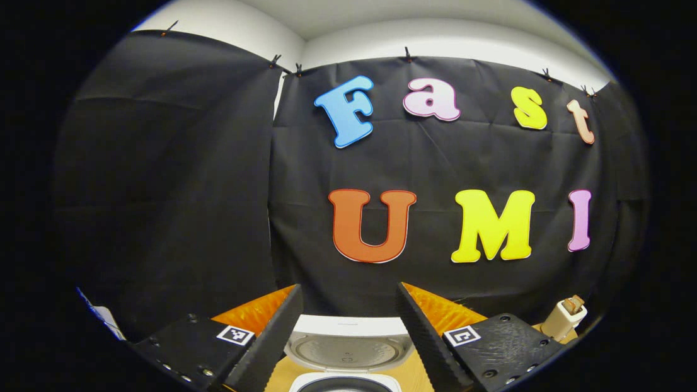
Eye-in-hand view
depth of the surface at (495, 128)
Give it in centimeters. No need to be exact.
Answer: ~55 centimeters
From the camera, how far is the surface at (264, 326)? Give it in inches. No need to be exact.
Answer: ~3 inches
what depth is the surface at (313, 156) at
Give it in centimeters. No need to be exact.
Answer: ~78 centimeters
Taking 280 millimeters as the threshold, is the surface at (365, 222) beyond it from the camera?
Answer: Yes
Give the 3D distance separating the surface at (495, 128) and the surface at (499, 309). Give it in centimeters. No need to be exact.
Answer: ~77 centimeters
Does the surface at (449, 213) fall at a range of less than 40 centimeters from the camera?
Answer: No
